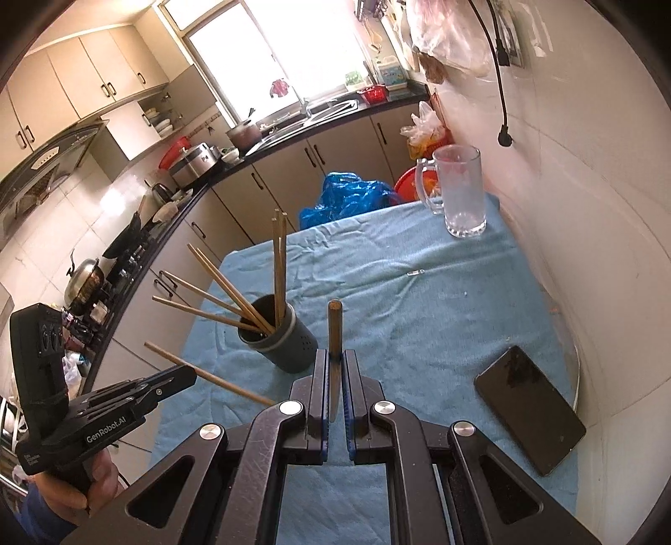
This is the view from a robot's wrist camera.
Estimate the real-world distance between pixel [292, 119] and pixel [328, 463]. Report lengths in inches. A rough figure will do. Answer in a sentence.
Going straight from pixel [292, 119] to pixel [328, 463] covers 78 in.
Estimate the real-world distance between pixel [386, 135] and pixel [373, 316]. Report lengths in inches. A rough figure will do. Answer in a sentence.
Going straight from pixel [386, 135] to pixel [373, 316] covers 47 in.
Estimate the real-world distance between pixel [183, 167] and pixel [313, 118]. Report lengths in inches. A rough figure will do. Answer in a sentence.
Going straight from pixel [183, 167] to pixel [313, 118] covers 36 in.
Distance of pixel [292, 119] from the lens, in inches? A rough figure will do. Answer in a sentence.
The camera sees pixel [292, 119] at a depth of 62 in.
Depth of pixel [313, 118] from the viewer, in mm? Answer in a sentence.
Seen from the camera, pixel [313, 118] lies at a depth of 1398 mm.
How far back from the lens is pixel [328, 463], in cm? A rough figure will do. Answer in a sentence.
Along the camera's viewing axis, pixel [328, 463] is 27 cm out.
